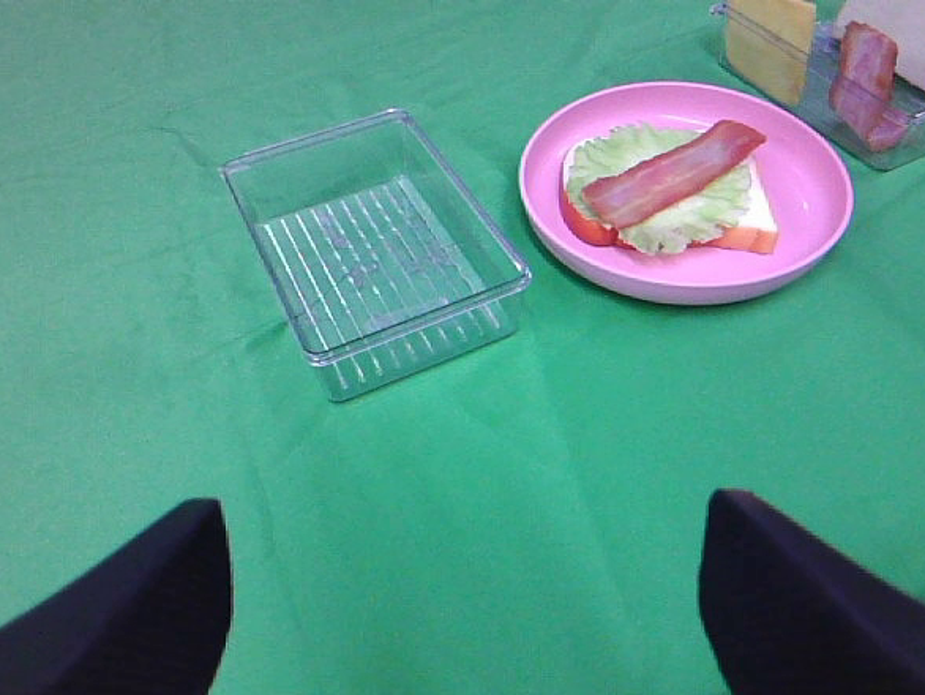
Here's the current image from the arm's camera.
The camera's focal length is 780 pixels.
sideways alignment to the lettuce seen at (x=698, y=220): right by 0.15 metres
remaining stroke from the gripper tips to the strip seen at (x=625, y=198): 0.40 metres
the strip seen at (x=625, y=198) left/right from fingers: right by 0.11 metres
axial distance tip to the lettuce seen at (x=698, y=220): 0.38 metres
